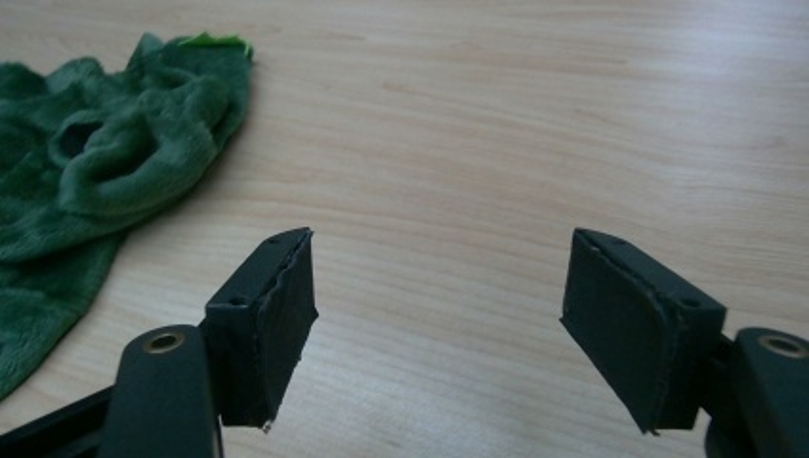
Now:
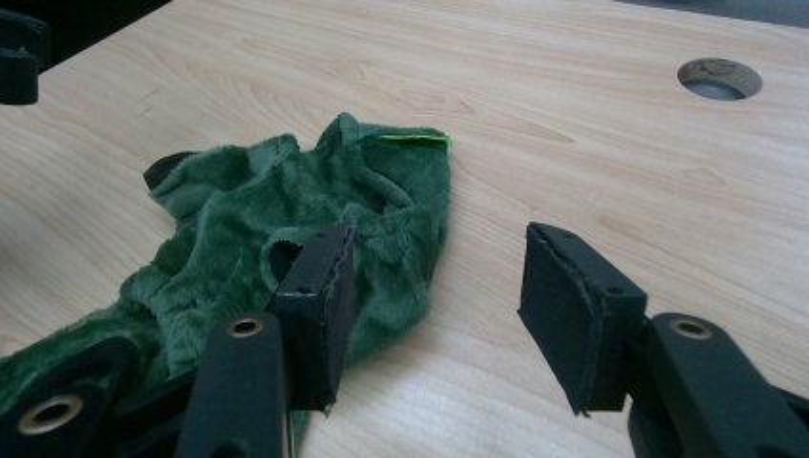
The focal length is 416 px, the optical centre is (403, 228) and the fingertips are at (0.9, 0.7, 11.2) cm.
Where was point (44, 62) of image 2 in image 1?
out of view
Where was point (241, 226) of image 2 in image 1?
[32, 126]
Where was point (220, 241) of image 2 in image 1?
[4, 136]
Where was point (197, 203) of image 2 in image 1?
out of view
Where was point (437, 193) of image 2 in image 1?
[232, 76]
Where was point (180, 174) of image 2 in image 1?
out of view
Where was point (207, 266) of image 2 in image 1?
out of view
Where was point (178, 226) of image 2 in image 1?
out of view
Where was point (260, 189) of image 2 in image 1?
[54, 98]
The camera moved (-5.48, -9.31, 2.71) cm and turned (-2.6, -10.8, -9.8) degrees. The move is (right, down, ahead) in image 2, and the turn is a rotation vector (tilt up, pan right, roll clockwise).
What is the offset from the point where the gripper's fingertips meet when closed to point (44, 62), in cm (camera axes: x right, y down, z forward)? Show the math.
In image 1: out of view, so can't triangulate
Depth by eye ≈ 20.5 cm
Right of the camera ≈ -17.8 cm
Down from the camera ≈ -8.3 cm
From the fingertips = (right, down, depth) − fingertips = (-17.8, -8.3, 20.5) − (0.9, 0.7, 11.2) = (-18.7, -9.0, 9.3) cm
Is that point where the fingertips would close? no
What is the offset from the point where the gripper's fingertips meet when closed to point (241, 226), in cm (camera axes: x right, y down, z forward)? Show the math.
In image 1: (32, 126)
Lens distortion: small
With the camera's turn undone = (32, 126) rotated by (2.6, 10.8, 9.8) degrees = (170, 71)
Shift in y = 71 − 226 = -155 px
Pixels from centre = 71 − 228 = -157 px
Depth = (focal length × move down − pixels from centre × move ahead) ÷ shift = (416 × (-9.31) − (-157) × 2.71) ÷ (-155) = (-3872.96 − (-425.47)) ÷ (-155) = -3447.49 ÷ (-155) = 22.2 cm
Right of the camera = (x − centre x) × depth ÷ focal length = (241 − 403) × 22.2 ÷ 416 = -8.6 cm
Down from the camera = (y − centre y) × depth ÷ focal length = (226 − 228) × 22.2 ÷ 416 = -0.1 cm
From the fingertips = (right, down, depth) − fingertips = (-8.6, -0.1, 22.2) − (0.9, 0.7, 11.2) = (-9.5, -0.8, 11.0) cm
Is that point where the fingertips would close? no
